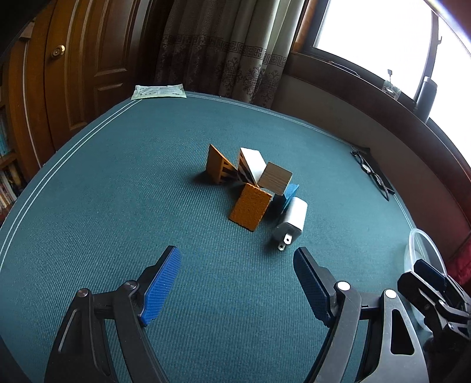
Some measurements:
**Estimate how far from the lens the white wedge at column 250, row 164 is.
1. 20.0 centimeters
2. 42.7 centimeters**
1. 20.0 centimeters

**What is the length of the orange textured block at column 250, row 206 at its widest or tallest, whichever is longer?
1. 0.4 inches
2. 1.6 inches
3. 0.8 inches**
2. 1.6 inches

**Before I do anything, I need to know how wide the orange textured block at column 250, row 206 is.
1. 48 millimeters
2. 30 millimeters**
2. 30 millimeters

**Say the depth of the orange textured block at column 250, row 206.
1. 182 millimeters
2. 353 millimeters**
1. 182 millimeters

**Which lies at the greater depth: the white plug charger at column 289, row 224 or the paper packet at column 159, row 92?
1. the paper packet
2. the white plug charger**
1. the paper packet

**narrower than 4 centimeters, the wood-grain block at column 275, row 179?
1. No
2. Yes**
2. Yes

